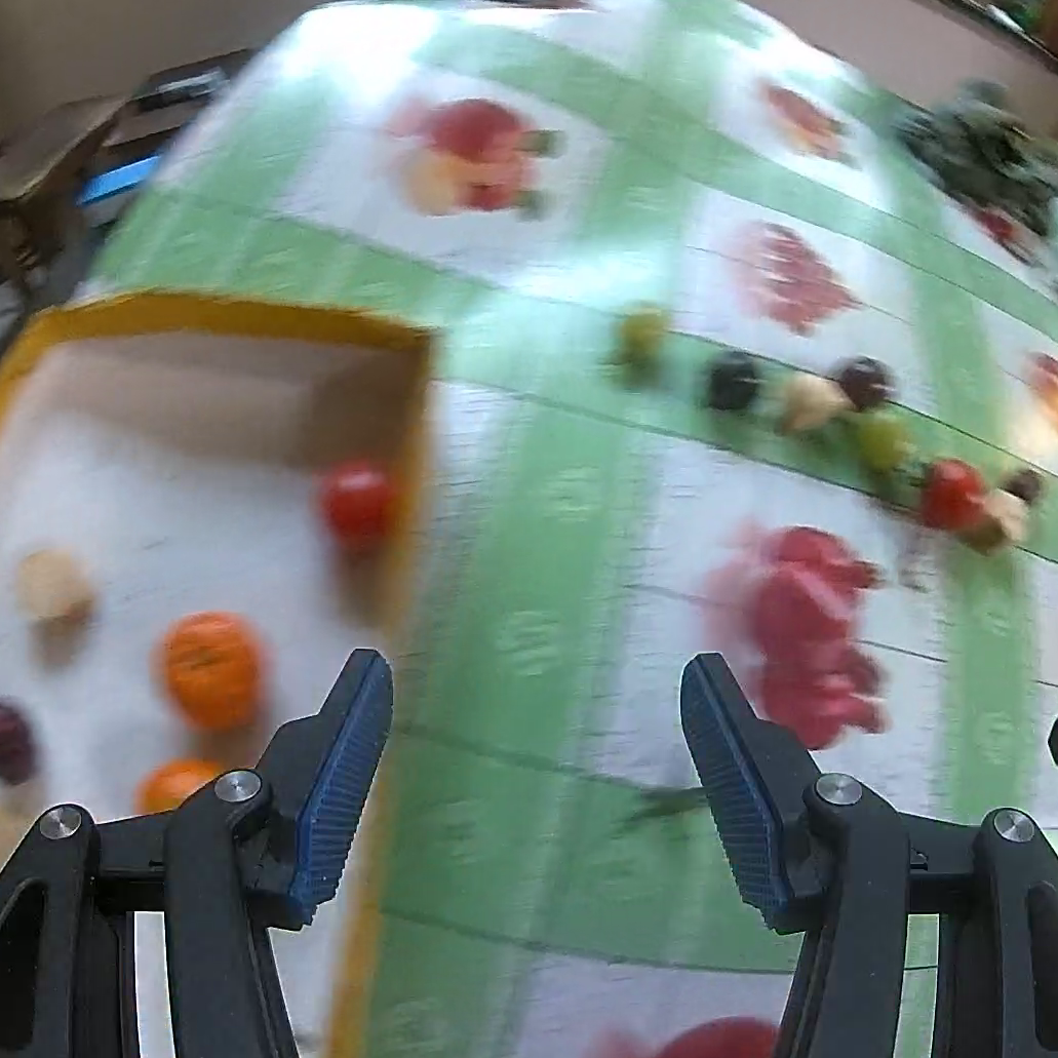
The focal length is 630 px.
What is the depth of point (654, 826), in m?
0.184
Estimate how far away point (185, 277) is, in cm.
25.0
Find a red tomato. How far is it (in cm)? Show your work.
Pixel: (358, 501)
Opposite edges: (350, 556), (363, 463)
Apparent size = √((363 − 350)² + (556 − 463)²) = 94 px
True size ≈ 3.1 cm
Depth = focal length × true size ÷ apparent size = 630 × 3.1 ÷ 94 = 20.8 cm
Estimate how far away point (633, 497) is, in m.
0.239
